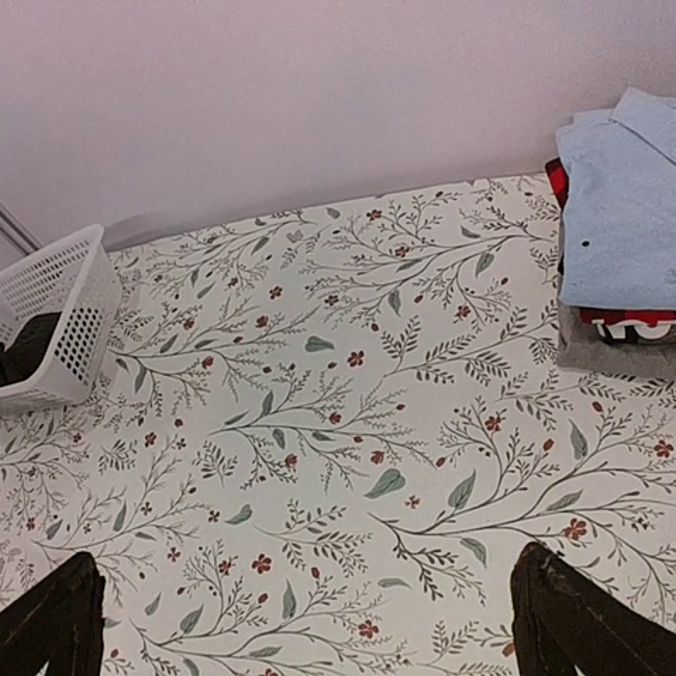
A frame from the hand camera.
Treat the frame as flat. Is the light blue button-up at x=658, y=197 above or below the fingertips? Above.
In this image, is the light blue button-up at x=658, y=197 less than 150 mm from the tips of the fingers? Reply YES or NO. NO.
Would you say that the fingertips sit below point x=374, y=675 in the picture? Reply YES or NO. NO.
